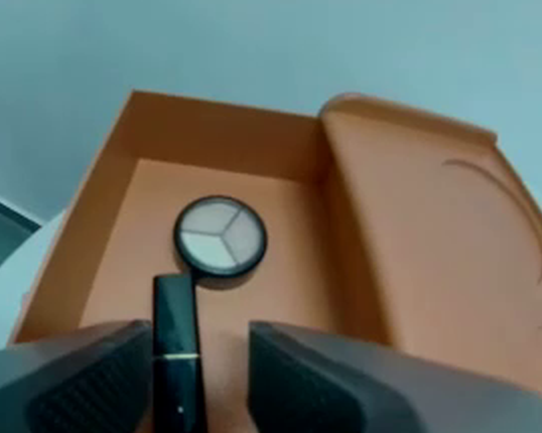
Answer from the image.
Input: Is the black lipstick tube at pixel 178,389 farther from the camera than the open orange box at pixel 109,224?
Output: No.
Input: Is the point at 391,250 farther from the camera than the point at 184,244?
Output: No.
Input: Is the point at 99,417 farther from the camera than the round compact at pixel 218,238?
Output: No.
